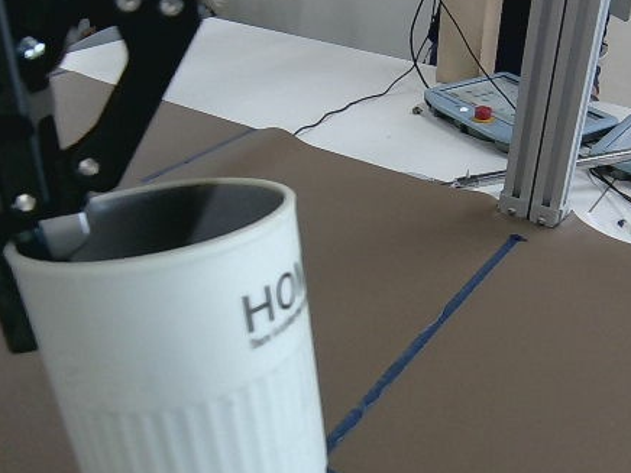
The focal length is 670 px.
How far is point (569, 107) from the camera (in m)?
0.616
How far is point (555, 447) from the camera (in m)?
0.450
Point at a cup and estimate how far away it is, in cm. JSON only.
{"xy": [172, 323], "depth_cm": 18.0}
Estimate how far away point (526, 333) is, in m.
0.552
